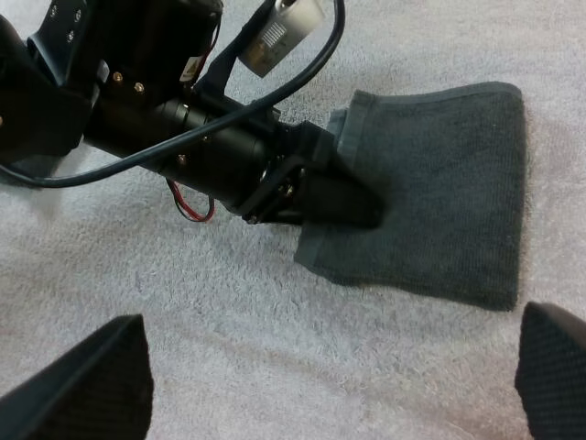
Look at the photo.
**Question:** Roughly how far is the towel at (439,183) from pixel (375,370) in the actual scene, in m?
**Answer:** My estimate is 0.139 metres.

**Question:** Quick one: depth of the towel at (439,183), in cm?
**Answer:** Depth: 39.9 centimetres.

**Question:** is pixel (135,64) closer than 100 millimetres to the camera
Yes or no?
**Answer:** No.

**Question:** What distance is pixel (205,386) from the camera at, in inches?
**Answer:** Its depth is about 16.0 inches.

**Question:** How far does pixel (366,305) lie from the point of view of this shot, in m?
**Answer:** 0.385 metres or so.

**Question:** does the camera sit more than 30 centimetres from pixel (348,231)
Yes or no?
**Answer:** Yes.

